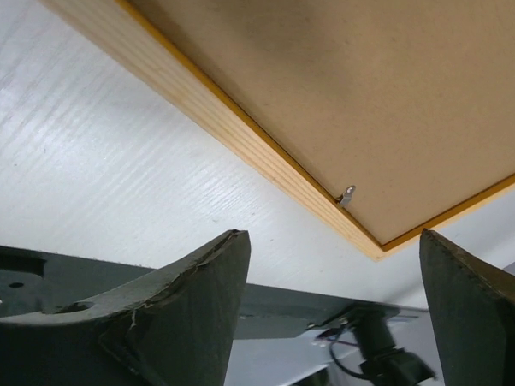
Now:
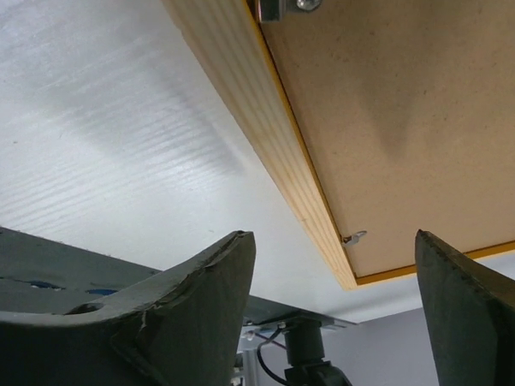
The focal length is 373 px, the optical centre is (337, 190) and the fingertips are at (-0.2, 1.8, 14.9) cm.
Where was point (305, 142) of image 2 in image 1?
[232, 98]
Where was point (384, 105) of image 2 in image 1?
[278, 43]
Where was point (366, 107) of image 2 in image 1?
[263, 49]
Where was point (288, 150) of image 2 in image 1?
[212, 105]
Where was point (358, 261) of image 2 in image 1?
[369, 224]
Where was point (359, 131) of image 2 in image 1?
[274, 75]
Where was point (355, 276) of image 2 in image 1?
[376, 242]
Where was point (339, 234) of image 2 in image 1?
[327, 194]
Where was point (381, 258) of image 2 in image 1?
[391, 215]
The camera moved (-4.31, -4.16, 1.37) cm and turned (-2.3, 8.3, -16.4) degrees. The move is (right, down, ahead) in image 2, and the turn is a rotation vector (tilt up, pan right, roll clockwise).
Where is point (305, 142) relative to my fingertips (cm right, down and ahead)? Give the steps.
Match in image 1: (232, 98)
Lens distortion: small
Corrected for the turn = (232, 98) rotated by (2.3, -8.3, 16.4) degrees = (205, 42)
Shift in x = 205 - 305 = -100 px
Pixels from centre = 205 - 337 = -132 px
Depth = (focal length * move right - pixels from centre * move ahead) / shift = (373 * (-4.31) - (-132) * 1.37) / (-100) = (-1607.63 - (-180.84)) / (-100) = -1426.79 / (-100) = 14.3 cm
Right of the camera = (x - centre x) * depth / focal length = (305 - 337) * 14.3 / 373 = -1.2 cm
Down from the camera = (y - centre y) * depth / focal length = (142 - 190) * 14.3 / 373 = -1.8 cm
Offset = (right, down, depth) - fingertips = (-1.2, -1.8, 14.3) - (-0.2, 1.8, 14.9) = (-1.0, -3.6, -0.6) cm
Between the fingers? no
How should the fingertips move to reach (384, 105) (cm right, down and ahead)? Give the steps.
Match in image 1: (278, 43)
Lens distortion: small
Corrected for the turn = (278, 43) rotated by (2.3, -8.3, 16.4) degrees = (269, 2)
Shift in x = 269 - 384 = -115 px
Pixels from centre = 269 - 337 = -68 px
Depth = (focal length * move right - pixels from centre * move ahead) / shift = (373 * (-4.31) - (-68) * 1.37) / (-115) = (-1607.63 - (-93.16)) / (-115) = -1514.47 / (-115) = 13.2 cm
Right of the camera = (x - centre x) * depth / focal length = (384 - 337) * 13.2 / 373 = 1.7 cm
Down from the camera = (y - centre y) * depth / focal length = (105 - 190) * 13.2 / 373 = -3.0 cm
Offset = (right, down, depth) - fingertips = (1.7, -3.0, 13.2) - (-0.2, 1.8, 14.9) = (1.9, -4.8, -1.7) cm
Between the fingers? no
